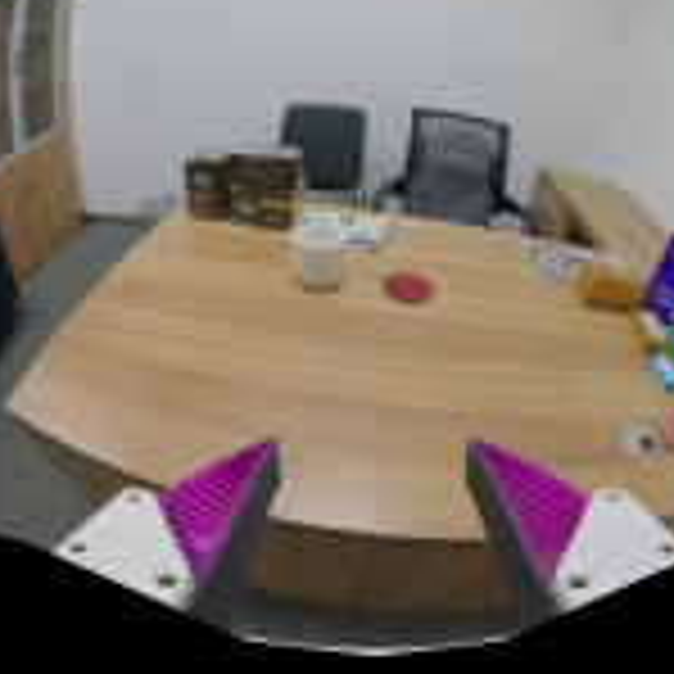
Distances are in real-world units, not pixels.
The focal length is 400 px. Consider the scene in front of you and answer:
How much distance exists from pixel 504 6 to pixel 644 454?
190.6 cm

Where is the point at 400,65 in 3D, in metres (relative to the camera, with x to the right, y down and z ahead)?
(0.273, -1.271, 1.529)

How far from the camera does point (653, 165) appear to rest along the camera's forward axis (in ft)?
3.653

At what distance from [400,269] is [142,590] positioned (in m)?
0.727

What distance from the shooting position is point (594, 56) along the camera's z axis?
124.9 cm

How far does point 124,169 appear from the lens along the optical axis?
207.3 centimetres

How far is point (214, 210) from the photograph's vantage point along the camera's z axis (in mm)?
830

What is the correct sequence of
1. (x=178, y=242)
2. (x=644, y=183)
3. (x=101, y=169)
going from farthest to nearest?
(x=101, y=169)
(x=644, y=183)
(x=178, y=242)

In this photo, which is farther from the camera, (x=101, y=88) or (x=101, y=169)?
(x=101, y=169)

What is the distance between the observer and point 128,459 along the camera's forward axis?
0.420 metres

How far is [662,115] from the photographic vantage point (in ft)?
3.232

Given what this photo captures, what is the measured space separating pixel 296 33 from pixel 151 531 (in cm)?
205.2

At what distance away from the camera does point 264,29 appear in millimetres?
1478

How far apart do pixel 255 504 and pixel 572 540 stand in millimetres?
100

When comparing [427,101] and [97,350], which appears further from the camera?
[427,101]

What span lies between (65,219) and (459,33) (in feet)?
8.500

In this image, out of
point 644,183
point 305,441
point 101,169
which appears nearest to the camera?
point 305,441

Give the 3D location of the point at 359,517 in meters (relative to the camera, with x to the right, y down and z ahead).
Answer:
(0.020, 0.195, 0.393)

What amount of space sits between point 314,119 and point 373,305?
1.290 metres

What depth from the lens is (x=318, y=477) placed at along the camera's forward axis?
0.430 m

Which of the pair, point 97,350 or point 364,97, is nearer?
point 97,350

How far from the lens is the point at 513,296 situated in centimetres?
70.0

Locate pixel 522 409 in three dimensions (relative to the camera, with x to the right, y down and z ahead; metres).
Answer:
(0.255, 0.106, 0.504)
